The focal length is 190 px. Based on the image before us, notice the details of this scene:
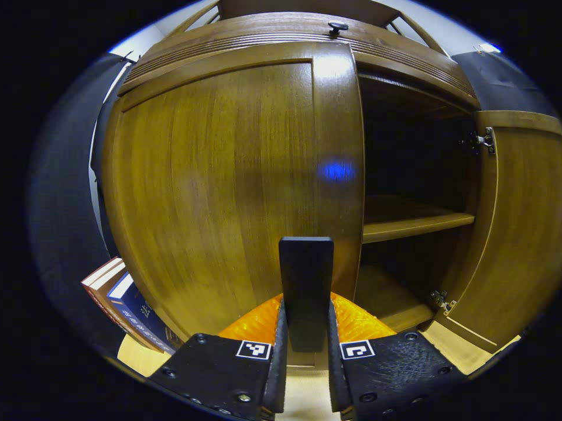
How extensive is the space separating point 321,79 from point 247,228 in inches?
5.12

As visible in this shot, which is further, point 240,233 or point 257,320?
point 240,233

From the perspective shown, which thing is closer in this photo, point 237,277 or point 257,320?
point 257,320

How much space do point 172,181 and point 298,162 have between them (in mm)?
88

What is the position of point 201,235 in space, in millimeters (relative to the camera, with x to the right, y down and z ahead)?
(-58, 20, 125)

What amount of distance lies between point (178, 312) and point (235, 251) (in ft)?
0.369

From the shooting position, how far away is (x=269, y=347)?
0.207ft

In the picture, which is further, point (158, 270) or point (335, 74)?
point (158, 270)

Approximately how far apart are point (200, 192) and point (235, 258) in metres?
0.058

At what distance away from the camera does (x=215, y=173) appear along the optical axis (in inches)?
4.68

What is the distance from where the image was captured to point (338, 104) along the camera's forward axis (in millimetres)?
104

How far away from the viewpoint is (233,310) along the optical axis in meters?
0.144

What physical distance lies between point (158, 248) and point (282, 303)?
0.349 feet

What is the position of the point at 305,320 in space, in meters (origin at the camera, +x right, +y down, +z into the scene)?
(0.014, 0.087, 0.109)

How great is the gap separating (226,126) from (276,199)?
65 millimetres

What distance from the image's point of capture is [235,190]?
0.120 meters

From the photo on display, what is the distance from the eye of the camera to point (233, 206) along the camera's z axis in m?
0.121

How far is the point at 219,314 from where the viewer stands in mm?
145

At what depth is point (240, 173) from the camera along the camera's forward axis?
0.118m

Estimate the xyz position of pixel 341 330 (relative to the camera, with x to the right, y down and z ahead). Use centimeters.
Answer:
(2.9, 7.2, 7.5)

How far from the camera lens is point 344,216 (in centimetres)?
12.4
